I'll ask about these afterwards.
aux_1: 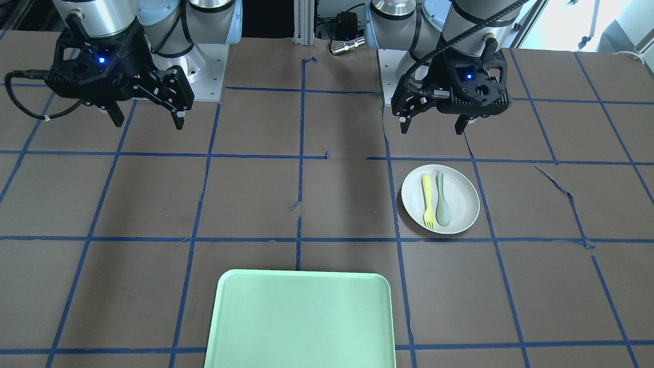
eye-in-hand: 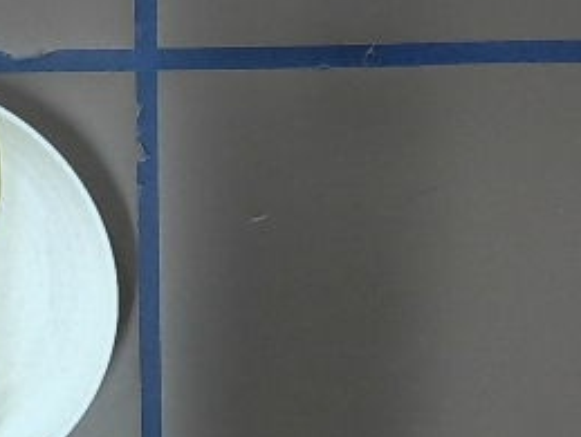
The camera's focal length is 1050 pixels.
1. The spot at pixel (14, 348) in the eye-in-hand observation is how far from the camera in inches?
19.1 in.
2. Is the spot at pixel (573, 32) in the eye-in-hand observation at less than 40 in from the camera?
Yes.
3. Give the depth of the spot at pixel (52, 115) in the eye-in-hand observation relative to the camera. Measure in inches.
18.6 in.
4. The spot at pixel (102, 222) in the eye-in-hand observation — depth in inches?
18.3 in.
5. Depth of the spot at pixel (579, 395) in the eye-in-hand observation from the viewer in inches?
20.4 in.
